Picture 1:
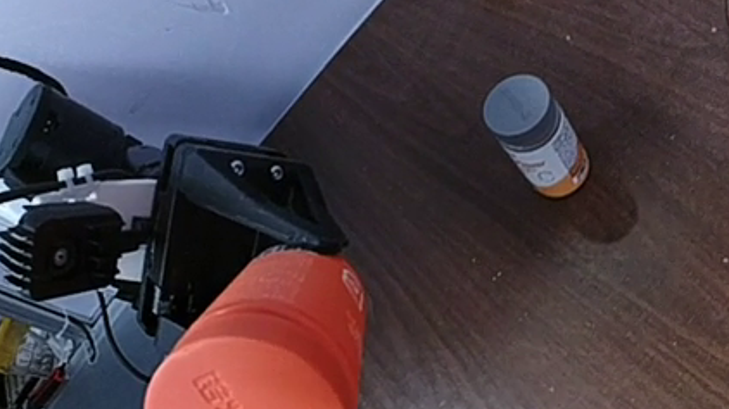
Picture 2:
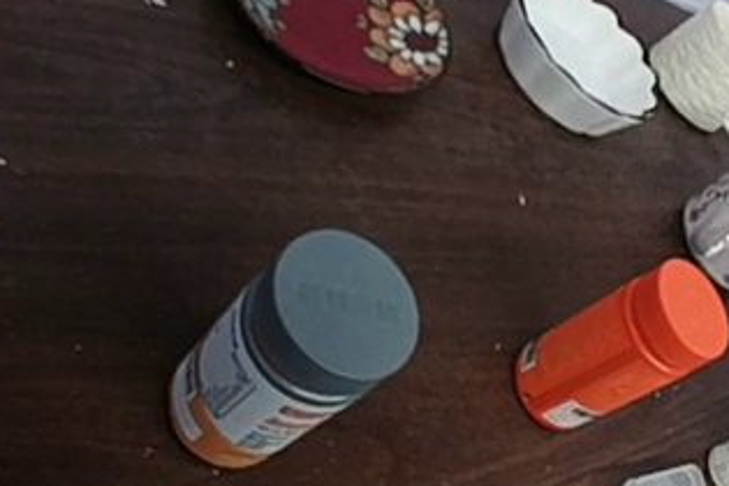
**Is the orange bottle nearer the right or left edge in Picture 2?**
right

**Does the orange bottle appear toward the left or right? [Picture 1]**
left

